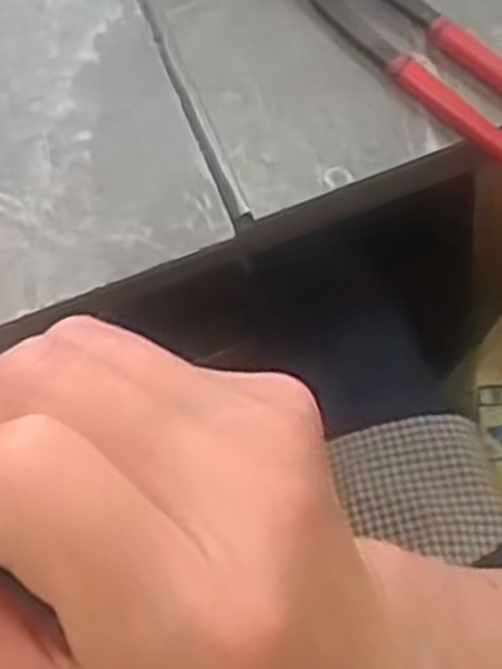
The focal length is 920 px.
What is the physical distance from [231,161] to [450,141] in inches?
3.98

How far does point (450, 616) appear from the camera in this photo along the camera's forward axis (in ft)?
0.775

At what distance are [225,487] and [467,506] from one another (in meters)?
0.460

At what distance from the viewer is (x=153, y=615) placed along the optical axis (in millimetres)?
145

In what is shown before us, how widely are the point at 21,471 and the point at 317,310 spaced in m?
0.674

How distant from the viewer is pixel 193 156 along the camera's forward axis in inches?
16.09

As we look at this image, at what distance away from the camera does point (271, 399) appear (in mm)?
186

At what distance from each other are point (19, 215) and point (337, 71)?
0.162 metres

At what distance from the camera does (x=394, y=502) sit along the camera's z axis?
0.598 metres

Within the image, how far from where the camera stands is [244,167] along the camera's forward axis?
0.409m

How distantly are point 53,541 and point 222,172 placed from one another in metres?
0.285

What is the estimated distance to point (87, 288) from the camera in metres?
0.395

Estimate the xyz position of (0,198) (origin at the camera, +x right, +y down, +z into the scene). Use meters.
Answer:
(-0.111, -0.060, 0.399)

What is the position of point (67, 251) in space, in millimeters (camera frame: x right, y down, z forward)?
(-81, -37, 398)

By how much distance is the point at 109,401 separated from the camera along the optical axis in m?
0.164

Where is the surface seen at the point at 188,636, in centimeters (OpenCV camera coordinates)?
(-1.0, 4.5, 14.5)

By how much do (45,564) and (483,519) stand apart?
1.586ft

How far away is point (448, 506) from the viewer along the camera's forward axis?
23.33 inches
